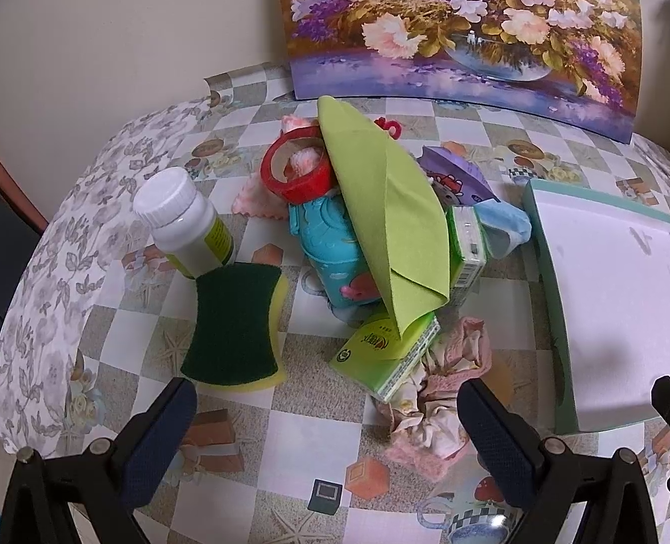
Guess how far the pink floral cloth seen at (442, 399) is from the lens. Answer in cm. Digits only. 16.9
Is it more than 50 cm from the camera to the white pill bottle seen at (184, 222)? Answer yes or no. no
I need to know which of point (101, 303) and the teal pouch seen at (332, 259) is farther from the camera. point (101, 303)
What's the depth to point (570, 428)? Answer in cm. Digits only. 14.2
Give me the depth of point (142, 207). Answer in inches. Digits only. 7.4
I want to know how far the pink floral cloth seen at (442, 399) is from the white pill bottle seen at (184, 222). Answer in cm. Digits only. 21.6
